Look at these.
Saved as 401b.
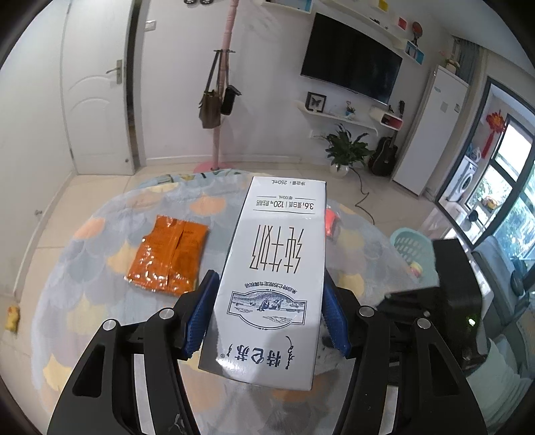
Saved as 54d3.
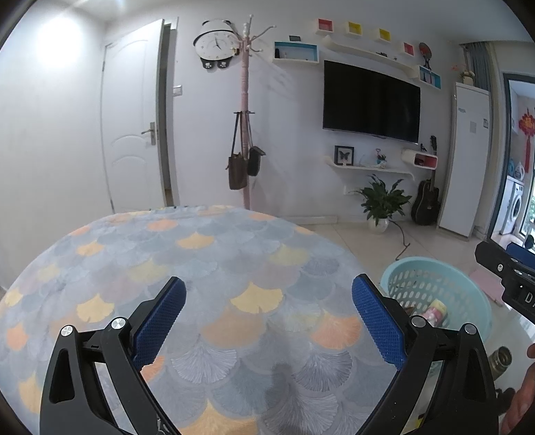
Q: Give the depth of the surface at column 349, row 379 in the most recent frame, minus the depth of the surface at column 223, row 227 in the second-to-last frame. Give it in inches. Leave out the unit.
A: -5.8
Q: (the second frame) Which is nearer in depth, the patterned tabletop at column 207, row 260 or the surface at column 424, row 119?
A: patterned tabletop at column 207, row 260
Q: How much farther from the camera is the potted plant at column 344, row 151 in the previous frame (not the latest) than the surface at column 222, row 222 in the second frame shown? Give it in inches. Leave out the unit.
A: 50.0
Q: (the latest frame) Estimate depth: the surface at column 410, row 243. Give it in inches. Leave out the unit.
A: 62.8
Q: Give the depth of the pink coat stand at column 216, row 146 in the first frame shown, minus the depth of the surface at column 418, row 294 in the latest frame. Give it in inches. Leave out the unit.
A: 41.8
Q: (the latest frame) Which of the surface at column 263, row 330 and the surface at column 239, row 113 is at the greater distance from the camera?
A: surface at column 239, row 113
